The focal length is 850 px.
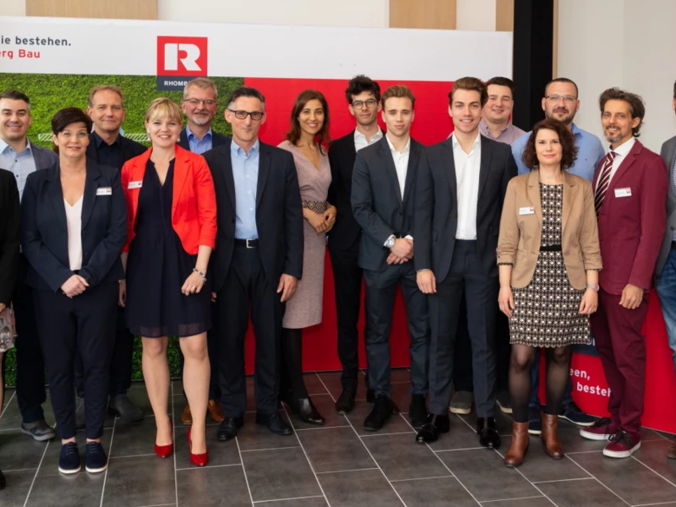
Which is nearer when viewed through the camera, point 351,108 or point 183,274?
point 183,274

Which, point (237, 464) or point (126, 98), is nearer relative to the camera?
point (237, 464)

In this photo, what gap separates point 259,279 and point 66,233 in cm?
98

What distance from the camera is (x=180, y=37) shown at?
5437mm

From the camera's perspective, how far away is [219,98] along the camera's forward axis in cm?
556

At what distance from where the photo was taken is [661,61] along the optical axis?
725 cm

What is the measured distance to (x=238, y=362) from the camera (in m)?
4.32

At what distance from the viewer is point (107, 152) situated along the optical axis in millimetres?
4587

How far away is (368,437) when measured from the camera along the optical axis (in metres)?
4.34

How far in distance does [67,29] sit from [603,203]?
3.44m

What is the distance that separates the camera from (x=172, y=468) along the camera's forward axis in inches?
154

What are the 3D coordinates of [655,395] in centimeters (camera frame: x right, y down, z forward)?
(165, 74, 434)

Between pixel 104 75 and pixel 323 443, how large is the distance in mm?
2754

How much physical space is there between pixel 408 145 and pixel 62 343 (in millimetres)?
1899

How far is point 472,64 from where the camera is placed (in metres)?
5.76

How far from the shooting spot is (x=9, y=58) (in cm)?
527

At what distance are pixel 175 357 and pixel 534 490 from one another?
9.57 ft

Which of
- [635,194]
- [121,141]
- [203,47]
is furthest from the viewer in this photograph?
[203,47]

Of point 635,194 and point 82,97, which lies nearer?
point 635,194

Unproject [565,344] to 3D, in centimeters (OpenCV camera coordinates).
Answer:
(104, 42, 384)

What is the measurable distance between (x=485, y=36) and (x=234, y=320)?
2.80 meters

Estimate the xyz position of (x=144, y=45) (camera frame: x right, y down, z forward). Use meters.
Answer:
(-1.22, -1.32, 5.43)

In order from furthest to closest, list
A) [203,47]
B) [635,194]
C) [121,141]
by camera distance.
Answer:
1. [203,47]
2. [121,141]
3. [635,194]
